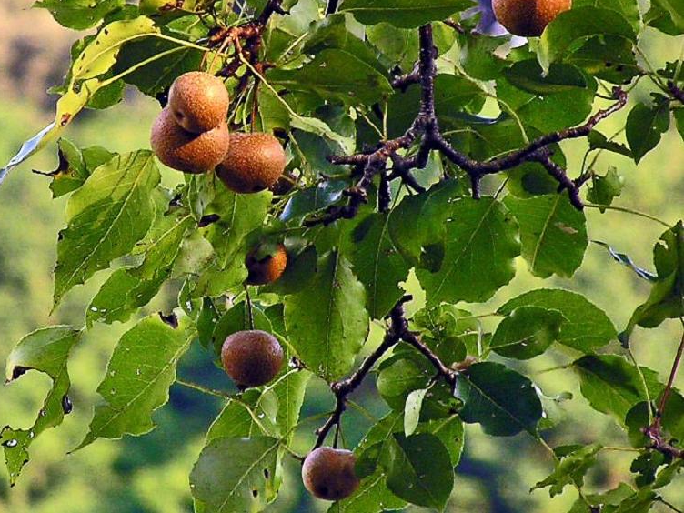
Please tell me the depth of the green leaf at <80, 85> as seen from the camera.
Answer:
80.6cm
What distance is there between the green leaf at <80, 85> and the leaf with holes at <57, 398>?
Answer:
18.0cm
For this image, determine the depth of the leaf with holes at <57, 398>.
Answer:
91.2cm
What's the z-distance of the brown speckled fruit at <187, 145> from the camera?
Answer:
79.4cm
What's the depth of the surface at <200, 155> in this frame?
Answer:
79.8cm
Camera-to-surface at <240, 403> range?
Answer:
97.1cm
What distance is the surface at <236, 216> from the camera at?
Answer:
84.7cm
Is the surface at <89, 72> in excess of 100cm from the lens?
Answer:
no
